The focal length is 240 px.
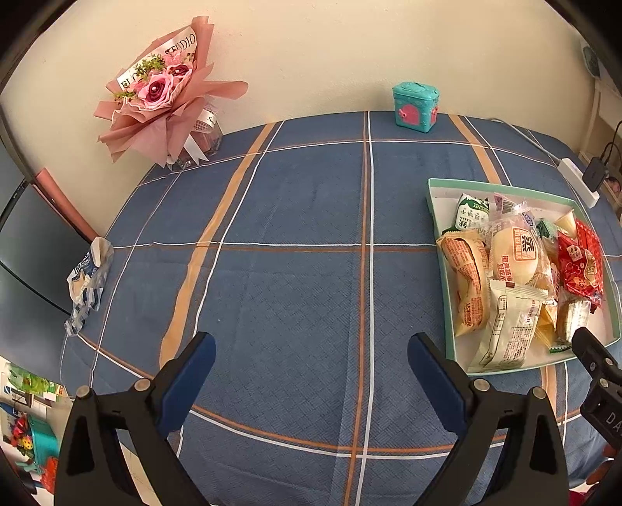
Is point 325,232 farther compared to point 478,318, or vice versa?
point 325,232

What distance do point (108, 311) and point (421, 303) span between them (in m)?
0.48

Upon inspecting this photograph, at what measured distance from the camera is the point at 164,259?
33.2 cm

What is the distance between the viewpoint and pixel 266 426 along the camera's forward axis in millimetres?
183

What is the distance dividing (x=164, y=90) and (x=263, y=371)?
472mm

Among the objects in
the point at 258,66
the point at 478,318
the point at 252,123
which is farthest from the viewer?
the point at 252,123

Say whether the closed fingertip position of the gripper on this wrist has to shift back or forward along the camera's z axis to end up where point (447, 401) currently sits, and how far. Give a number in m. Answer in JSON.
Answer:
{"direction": "back", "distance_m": 0.065}

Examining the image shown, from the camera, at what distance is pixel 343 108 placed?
0.46 m

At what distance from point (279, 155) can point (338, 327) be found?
1.087 ft

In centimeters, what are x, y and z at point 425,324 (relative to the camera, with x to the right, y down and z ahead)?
(11.0, 5.4, 20.3)

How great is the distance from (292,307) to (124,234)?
1.501ft

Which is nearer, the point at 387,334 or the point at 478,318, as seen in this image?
the point at 478,318

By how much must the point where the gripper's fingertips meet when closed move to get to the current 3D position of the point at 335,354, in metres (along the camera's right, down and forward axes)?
(0.024, 0.045, 0.079)

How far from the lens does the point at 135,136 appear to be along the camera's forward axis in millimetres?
309

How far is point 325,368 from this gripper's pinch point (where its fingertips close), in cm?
9.5

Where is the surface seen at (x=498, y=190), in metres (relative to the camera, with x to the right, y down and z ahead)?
(0.257, -0.104, 0.236)

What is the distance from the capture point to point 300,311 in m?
0.24

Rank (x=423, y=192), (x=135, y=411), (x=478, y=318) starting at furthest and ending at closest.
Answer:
(x=423, y=192) → (x=478, y=318) → (x=135, y=411)

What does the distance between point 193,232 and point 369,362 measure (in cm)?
31.4

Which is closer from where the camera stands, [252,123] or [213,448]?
[213,448]

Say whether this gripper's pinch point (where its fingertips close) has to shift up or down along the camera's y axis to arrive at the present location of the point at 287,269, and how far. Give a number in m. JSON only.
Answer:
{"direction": "up", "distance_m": 0.033}

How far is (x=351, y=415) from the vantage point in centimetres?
17.6

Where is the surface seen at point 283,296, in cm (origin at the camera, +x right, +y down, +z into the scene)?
(-2.9, 3.1, 25.5)

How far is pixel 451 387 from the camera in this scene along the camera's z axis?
6.5cm

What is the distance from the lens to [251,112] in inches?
19.24

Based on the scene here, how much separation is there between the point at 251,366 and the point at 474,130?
570 mm

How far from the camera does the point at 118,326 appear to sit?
11.27 inches
